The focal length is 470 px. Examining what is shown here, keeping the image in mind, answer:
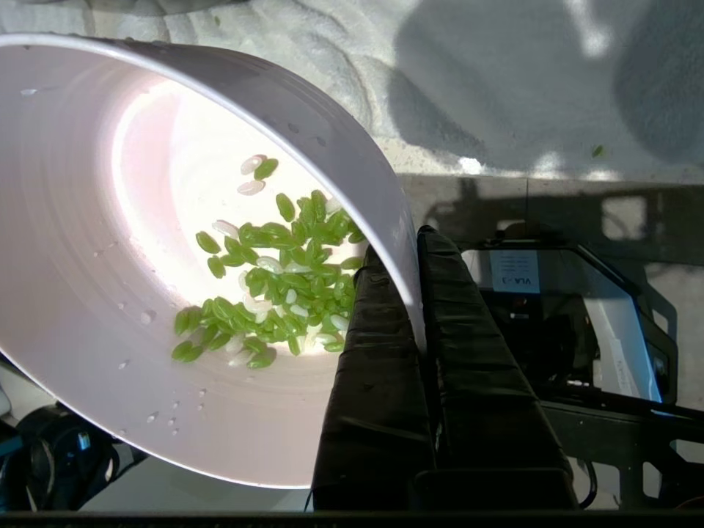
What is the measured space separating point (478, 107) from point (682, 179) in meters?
0.14

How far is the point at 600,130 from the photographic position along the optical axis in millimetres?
301

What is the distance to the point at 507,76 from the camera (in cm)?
32.1

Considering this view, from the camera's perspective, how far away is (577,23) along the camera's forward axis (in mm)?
287

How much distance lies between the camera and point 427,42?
0.34 metres

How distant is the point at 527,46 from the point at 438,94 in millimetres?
71

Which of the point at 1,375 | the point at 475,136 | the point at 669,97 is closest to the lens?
the point at 669,97

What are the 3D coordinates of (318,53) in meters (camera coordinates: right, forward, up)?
(-0.028, 0.394, 0.177)

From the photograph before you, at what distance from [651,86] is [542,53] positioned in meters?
0.07

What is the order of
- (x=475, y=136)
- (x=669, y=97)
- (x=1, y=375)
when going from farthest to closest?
(x=1, y=375) → (x=475, y=136) → (x=669, y=97)

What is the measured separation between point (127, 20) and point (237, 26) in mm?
177

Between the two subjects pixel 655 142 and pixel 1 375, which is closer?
pixel 655 142

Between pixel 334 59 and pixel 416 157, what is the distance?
10.6cm

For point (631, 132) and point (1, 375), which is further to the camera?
point (1, 375)

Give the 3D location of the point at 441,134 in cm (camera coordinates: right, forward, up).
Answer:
(6.9, 36.2, 10.1)

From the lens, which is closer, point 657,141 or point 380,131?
point 657,141

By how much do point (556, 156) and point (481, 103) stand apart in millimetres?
66

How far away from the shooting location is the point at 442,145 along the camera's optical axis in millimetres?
366

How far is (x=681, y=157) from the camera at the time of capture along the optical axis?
0.28 meters

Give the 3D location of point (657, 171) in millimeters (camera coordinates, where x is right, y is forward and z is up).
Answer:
(196, 290, 60)

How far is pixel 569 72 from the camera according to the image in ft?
0.98

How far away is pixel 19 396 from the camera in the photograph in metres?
1.17

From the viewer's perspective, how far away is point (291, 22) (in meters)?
0.40
